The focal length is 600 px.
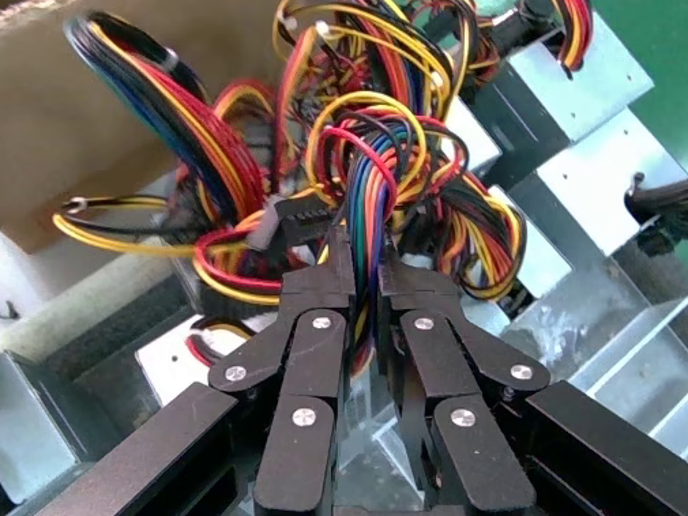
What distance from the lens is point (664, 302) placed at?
48.5cm

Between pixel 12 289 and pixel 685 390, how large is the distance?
0.535 metres

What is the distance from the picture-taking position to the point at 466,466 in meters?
0.080

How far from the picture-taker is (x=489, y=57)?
397 mm

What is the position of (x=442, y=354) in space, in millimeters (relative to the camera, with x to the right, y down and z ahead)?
(17, 17, 106)

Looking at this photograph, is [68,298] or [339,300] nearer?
[339,300]

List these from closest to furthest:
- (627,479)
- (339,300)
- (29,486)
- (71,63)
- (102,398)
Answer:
(627,479)
(339,300)
(29,486)
(71,63)
(102,398)

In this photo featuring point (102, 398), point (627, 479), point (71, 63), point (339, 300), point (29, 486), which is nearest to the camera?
point (627, 479)

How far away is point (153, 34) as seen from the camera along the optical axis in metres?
0.342

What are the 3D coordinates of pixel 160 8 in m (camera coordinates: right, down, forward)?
(-0.105, -0.142, 0.330)

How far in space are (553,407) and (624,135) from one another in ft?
1.050

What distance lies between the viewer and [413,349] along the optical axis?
107 millimetres

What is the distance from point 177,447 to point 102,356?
1.241 feet

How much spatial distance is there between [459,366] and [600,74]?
33.3cm

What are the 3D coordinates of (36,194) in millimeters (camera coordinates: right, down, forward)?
(-206, -43, 386)

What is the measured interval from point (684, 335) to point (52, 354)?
0.482 metres

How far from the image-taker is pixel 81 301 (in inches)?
14.33

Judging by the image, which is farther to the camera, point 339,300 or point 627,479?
point 339,300

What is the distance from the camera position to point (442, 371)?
101 mm

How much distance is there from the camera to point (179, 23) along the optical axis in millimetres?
348

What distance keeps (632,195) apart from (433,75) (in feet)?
0.481

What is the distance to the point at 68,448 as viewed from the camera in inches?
10.58

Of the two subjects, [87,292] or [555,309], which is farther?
[555,309]
